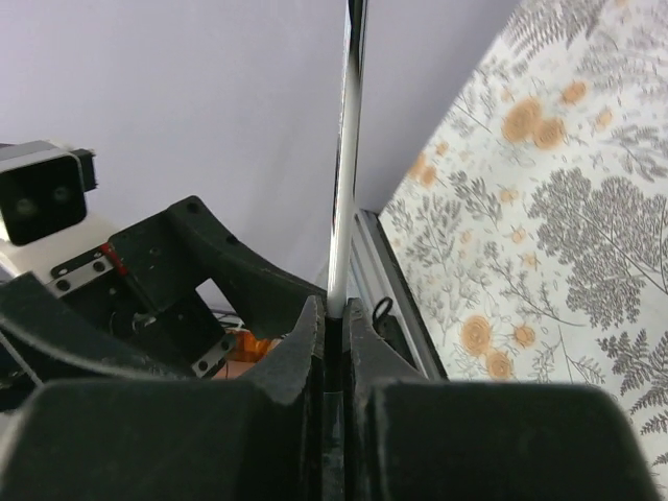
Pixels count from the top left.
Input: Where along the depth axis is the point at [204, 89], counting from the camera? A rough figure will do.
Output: The point at [204, 89] appears at a camera distance of 497 millimetres.
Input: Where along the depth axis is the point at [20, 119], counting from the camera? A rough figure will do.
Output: The point at [20, 119] appears at a camera distance of 484 millimetres.
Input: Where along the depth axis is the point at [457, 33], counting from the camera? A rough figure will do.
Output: The point at [457, 33] appears at a camera distance of 508 millimetres.
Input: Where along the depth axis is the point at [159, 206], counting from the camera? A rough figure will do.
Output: The point at [159, 206] appears at a camera distance of 601 millimetres.
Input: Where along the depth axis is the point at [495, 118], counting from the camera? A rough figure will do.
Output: The point at [495, 118] appears at a camera distance of 444 millimetres.
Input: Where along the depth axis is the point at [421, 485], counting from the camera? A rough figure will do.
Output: The point at [421, 485] appears at a camera distance of 32 millimetres.
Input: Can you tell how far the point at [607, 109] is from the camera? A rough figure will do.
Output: Measured from the camera, the point at [607, 109] is 332 millimetres away.
